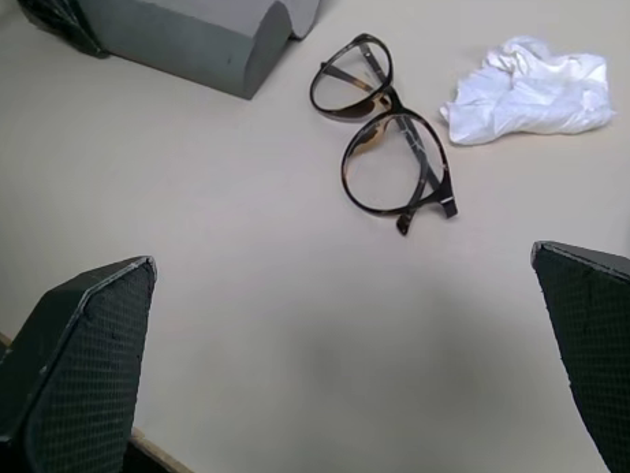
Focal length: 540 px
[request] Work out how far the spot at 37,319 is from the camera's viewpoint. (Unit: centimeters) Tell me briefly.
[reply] 6.8 centimeters.
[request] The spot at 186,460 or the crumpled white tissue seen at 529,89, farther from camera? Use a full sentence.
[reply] The crumpled white tissue seen at 529,89 is the more distant one.
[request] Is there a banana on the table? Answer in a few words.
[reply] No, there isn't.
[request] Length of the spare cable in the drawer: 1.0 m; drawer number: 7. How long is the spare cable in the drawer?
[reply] The spare cable in the drawer is 1.0 m long.
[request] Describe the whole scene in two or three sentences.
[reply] A pair of dark tortoiseshell glasses lies on a pale, plain surface, with a crumpled white tissue to its right. Part of a grey object and something black and shiny show at the top left. Two dark, textured gripper fingers come in from the left and right edges.
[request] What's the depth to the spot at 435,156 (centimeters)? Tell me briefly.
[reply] The depth is 26.8 centimeters.
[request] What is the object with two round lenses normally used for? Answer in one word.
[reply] Seeing
